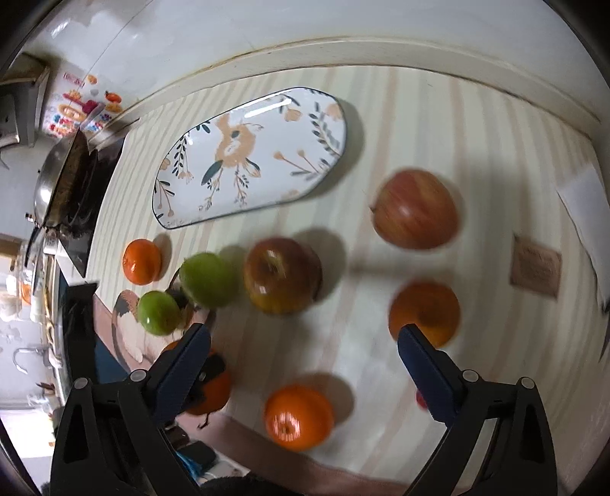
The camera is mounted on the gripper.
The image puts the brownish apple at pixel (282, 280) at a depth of seventeen centimetres.
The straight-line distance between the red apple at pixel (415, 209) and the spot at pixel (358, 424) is nineteen centimetres.
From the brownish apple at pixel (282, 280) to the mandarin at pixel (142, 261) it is twenty-one centimetres.
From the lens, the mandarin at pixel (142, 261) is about twenty-five centimetres away.
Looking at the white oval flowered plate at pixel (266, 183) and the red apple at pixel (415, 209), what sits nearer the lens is the red apple.
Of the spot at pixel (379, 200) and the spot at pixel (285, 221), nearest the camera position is the spot at pixel (379, 200).
